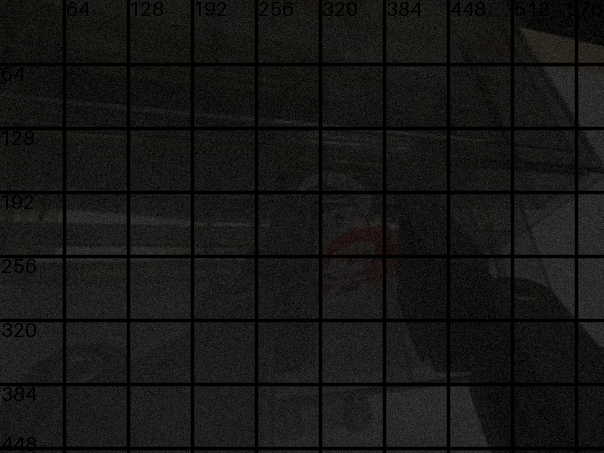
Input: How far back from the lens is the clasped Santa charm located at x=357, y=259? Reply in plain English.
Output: About 10.1 centimeters.
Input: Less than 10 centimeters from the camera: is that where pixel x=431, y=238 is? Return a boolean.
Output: True
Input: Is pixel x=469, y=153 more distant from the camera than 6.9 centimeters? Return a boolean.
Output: True
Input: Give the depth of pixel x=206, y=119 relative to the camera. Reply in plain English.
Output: It's 12.2 centimeters away.
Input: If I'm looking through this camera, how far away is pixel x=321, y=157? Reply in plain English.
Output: Roughly 13.2 centimeters.
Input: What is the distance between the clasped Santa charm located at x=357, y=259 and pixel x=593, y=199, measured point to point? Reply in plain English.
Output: I'd say 30.5 centimeters.
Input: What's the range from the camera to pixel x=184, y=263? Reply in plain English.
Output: Close to 20.3 centimeters.
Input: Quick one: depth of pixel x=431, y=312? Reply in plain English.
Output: Somewhere near 8.1 centimeters.
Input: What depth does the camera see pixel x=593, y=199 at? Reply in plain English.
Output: I'd estimate 31.1 centimeters.
